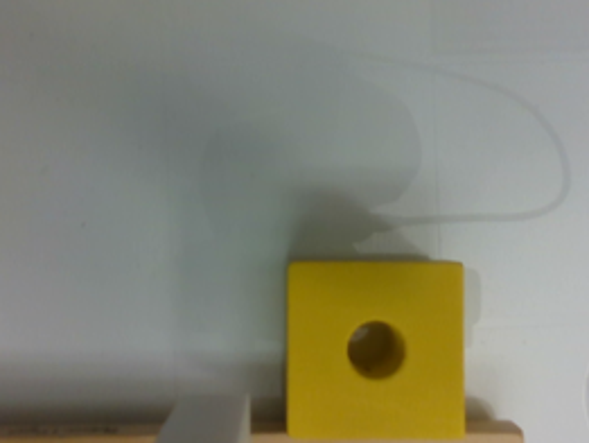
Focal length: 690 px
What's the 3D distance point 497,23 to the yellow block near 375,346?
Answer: 112 mm
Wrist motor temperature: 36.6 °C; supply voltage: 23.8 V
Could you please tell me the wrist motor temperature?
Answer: The wrist motor temperature is 36.6 °C.
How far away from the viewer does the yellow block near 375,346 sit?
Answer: 218 mm
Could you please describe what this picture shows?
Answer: A square yellow block with a round hole in it sits near the bottom of the view by a strip of light wood, with soft shadows falling across a pale surface.
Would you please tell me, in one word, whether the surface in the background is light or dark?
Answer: Light
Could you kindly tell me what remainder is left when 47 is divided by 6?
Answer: The remainder is 5.
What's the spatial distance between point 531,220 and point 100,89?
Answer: 146 mm
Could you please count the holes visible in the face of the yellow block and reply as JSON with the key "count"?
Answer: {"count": 1}
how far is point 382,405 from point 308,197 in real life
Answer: 70 mm
